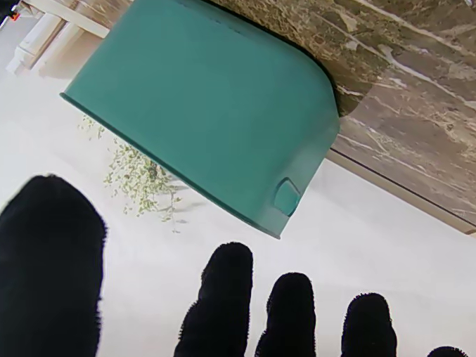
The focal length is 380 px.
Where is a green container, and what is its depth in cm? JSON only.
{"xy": [202, 89], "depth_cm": 33.2}
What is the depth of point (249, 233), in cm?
66.4
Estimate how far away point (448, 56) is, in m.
0.223
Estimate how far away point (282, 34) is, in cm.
32.4
